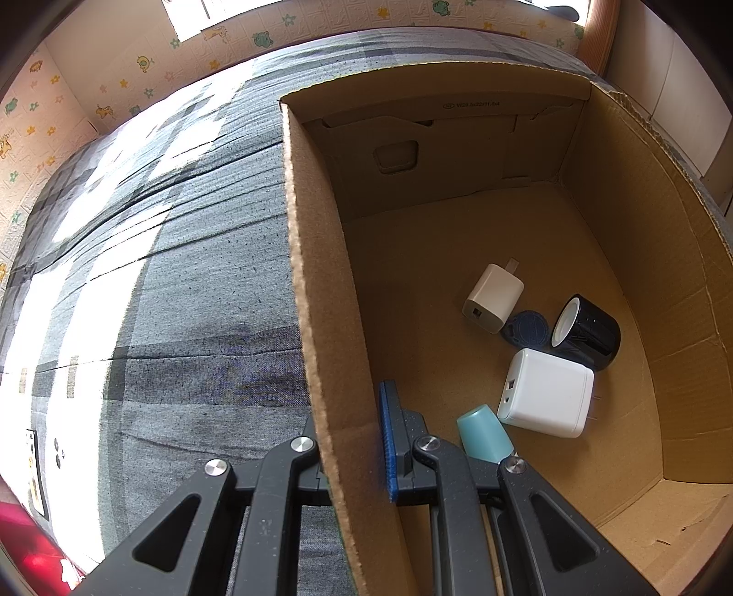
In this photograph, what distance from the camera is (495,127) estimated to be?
14.3 cm

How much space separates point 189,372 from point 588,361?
0.883ft

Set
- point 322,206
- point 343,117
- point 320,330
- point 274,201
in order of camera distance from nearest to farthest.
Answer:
point 320,330 < point 322,206 < point 343,117 < point 274,201

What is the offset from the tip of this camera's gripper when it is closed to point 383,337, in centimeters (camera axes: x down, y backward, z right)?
(-2.2, -4.3, 1.4)

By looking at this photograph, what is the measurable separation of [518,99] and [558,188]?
0.350 ft

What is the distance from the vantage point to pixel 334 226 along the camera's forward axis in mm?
115

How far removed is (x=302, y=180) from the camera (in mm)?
96

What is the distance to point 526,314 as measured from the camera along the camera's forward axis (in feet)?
0.523

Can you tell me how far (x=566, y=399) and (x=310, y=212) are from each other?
0.498 ft

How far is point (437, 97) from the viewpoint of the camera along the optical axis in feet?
0.402

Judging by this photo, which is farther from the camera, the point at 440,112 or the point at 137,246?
the point at 137,246

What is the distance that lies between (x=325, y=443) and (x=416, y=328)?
0.124m

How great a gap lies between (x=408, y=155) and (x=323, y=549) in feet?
0.833

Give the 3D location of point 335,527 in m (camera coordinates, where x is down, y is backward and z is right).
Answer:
(0.124, -0.133, -0.015)

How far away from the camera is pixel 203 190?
27.7cm

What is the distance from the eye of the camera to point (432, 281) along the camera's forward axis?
0.182 metres

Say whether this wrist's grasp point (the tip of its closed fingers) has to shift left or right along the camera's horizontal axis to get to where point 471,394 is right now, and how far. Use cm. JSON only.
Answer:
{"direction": "right", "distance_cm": 6.5}

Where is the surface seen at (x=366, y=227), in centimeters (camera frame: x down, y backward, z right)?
(-6.7, -20.4, 0.4)

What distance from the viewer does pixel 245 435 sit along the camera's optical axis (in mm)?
160

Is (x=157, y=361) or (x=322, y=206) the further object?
(x=157, y=361)

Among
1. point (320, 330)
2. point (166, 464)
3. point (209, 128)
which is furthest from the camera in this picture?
point (209, 128)

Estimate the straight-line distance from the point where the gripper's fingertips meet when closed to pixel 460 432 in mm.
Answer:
59

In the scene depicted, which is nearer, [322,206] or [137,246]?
[322,206]

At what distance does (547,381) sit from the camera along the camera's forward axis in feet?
0.403

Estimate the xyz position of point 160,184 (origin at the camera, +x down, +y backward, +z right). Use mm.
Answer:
(-198, -309, -300)

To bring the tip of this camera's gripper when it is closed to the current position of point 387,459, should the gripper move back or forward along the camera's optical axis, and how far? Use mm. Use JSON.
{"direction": "back", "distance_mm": 53}

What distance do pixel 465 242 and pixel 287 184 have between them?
0.142 metres
